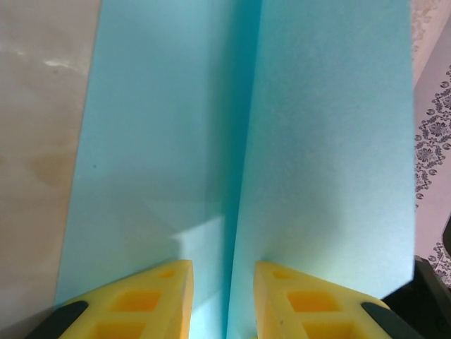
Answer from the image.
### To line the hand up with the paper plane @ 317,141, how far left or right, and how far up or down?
0.031 m right; 0.041 m up.

